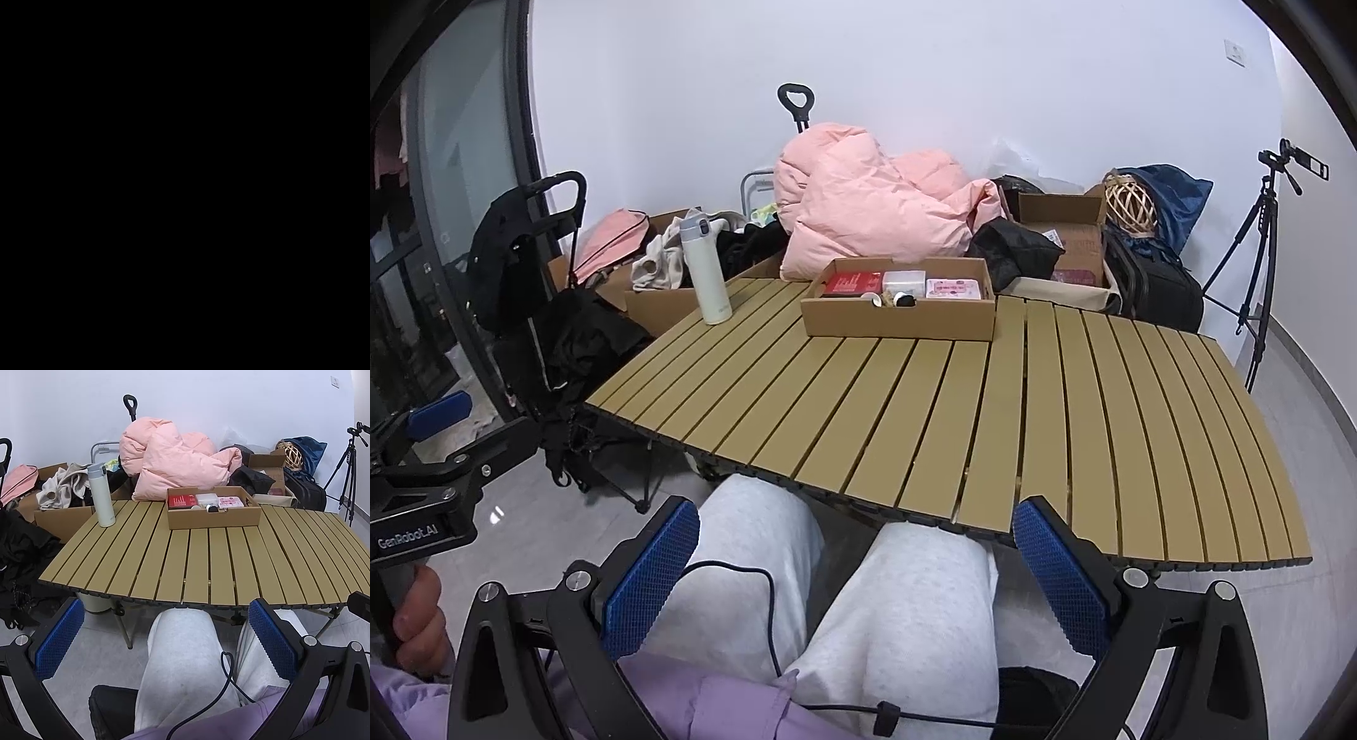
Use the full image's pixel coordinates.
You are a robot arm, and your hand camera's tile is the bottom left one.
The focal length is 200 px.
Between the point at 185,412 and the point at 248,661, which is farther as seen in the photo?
the point at 185,412

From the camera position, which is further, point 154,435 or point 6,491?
point 6,491

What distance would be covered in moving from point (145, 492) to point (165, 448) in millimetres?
206

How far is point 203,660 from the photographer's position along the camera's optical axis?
0.299m

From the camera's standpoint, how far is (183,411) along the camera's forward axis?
97.1cm

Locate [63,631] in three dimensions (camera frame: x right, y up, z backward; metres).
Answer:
(-0.058, -0.039, -0.077)

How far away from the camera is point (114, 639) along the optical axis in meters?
0.812

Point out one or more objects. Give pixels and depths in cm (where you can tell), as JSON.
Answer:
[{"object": "slatted tan table", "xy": [199, 569], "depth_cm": 48.0}, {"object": "tripod", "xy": [352, 474]}, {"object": "shallow cardboard box", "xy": [215, 520], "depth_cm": 60.9}, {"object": "pink case", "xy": [230, 501], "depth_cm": 74.0}, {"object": "pink duvet", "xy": [176, 461], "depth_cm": 70.9}, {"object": "white flask", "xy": [101, 495], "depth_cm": 57.3}]

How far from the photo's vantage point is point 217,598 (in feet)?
1.345

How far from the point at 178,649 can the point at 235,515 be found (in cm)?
44.4

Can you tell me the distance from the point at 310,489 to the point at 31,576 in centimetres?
147.8

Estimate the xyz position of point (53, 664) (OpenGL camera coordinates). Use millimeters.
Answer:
(-57, -51, -63)

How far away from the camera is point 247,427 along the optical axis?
3.315ft

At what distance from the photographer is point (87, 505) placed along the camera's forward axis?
0.813 meters

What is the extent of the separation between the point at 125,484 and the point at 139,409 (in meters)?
0.531

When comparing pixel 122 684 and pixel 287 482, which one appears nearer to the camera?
pixel 122 684

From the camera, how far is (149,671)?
0.292 meters

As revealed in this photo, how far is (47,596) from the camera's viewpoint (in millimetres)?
660
